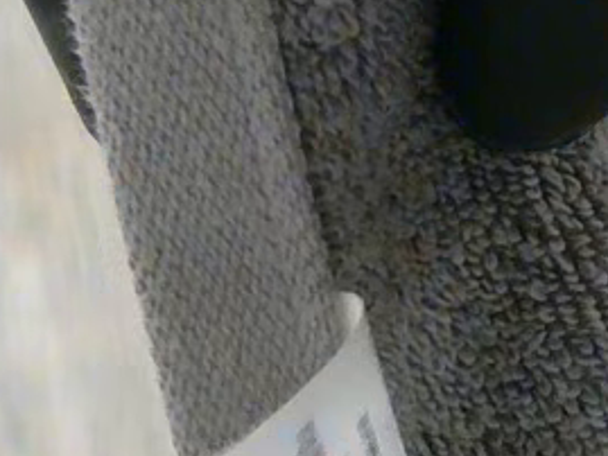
<question>Please report the distance between the lens and point (3, 323).</question>
<answer>About 59.4 centimeters.</answer>
<question>From this vantage point, how far off is point (107, 229)?</question>
<answer>About 58.4 centimeters.</answer>
<question>How far is point (107, 229) located from point (23, 357)?</question>
<answer>About 9.9 centimeters.</answer>
<question>Please tell me the depth of point (123, 272) as seen from the camera.</question>
<answer>About 59.2 centimeters.</answer>
<question>Tell me the distance from the viewpoint to point (41, 371).</question>
<answer>About 60.3 centimeters.</answer>
<question>Tell me the distance from the camera to point (23, 357).</question>
<answer>About 60.0 centimeters.</answer>
<question>Not the pixel distance, the real one: how far is point (123, 272) from point (3, 323)?</question>
<answer>About 8.1 centimeters.</answer>
